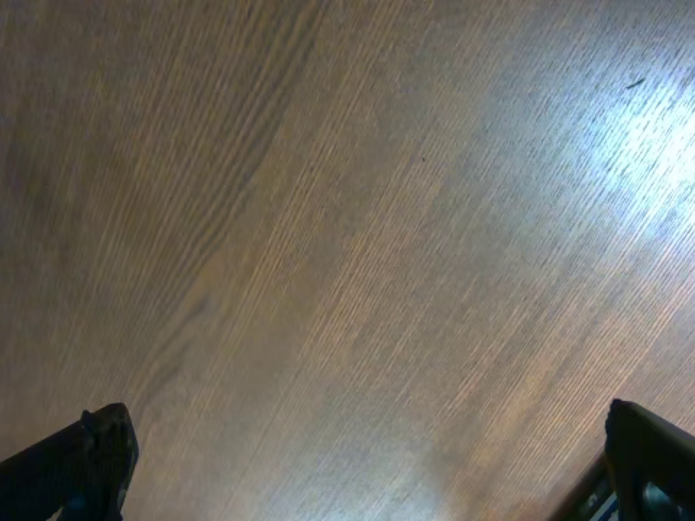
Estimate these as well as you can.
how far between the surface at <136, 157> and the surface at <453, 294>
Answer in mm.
208 mm or so.

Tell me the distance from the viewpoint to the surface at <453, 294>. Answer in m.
Somewhere near 0.300 m.

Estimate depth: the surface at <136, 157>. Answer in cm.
The surface at <136, 157> sits about 27.2 cm away.

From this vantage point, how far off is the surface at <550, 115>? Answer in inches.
Close to 10.3 in.

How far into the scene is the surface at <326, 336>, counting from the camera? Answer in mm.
Estimated at 311 mm.

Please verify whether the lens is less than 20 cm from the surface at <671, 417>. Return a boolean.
False

